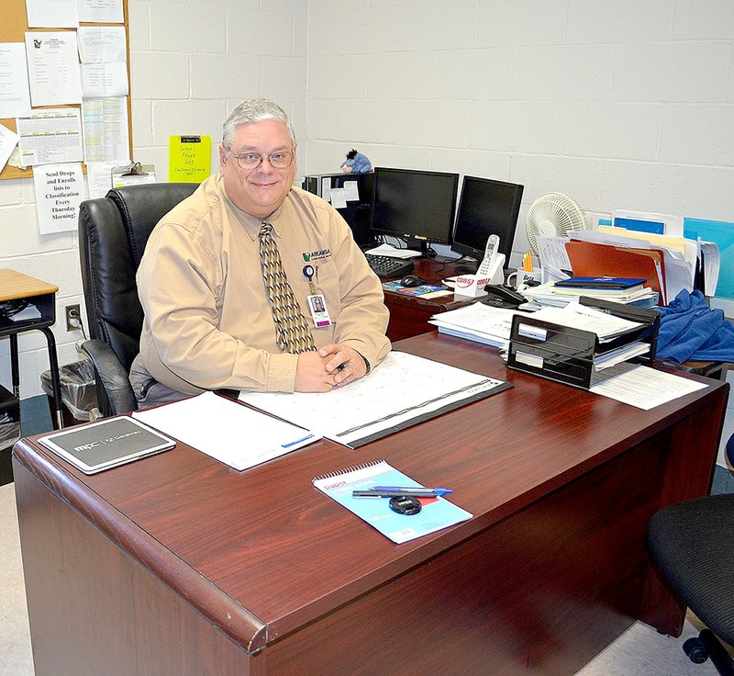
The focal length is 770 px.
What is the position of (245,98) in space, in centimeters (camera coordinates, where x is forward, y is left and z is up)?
(381, 60, 118)

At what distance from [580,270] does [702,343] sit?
0.46 metres

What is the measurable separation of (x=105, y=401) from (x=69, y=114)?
166cm

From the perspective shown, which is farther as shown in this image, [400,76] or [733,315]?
[400,76]

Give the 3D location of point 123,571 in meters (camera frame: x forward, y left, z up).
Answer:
(1.23, 0.39, -0.37)

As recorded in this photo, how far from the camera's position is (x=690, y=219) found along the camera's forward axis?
2746mm

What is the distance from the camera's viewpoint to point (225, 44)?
368 cm

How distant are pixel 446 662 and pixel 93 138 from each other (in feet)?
8.69

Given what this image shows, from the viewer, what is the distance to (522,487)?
133cm

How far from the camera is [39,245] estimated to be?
3221 millimetres

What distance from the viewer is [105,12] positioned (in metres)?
3.19

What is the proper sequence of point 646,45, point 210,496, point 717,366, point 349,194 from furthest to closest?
point 349,194, point 646,45, point 717,366, point 210,496

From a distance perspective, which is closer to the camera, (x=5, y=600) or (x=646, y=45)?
(x=5, y=600)

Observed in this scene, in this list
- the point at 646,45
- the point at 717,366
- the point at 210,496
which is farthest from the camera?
the point at 646,45

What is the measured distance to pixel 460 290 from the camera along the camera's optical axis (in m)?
2.83

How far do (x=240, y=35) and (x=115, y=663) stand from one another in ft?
10.3

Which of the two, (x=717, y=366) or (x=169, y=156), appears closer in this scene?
(x=717, y=366)

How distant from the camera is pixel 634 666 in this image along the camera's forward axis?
80.6 inches

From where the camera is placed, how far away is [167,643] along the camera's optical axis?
1.16m

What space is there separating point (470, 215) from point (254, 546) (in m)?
2.34

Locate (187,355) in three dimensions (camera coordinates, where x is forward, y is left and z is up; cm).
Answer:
(179, 42, -4)

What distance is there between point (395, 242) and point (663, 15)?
1.52 m

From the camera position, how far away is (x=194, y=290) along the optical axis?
6.13 ft
